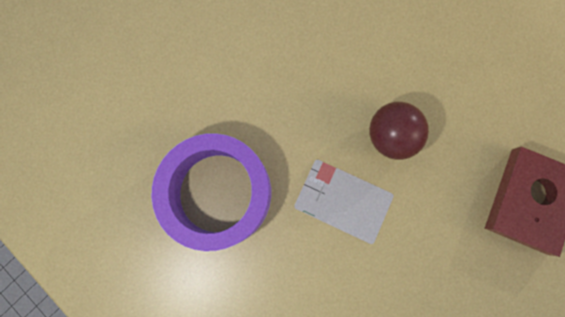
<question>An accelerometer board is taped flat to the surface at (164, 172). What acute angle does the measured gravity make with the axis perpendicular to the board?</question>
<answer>0 degrees</answer>
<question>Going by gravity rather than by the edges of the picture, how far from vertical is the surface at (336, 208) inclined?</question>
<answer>90 degrees</answer>
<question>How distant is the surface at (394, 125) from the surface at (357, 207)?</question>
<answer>9.6 cm</answer>
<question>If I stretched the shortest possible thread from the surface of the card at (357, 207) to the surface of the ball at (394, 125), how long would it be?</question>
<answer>3.4 cm</answer>
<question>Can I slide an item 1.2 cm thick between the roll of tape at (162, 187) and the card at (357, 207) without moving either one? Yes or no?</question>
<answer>Yes</answer>
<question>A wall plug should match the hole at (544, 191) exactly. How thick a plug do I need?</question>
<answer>2.6 cm</answer>
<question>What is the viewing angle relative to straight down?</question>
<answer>7 degrees</answer>
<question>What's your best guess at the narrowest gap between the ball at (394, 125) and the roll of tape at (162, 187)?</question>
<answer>10.5 cm</answer>
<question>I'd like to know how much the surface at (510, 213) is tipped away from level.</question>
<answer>0 degrees</answer>
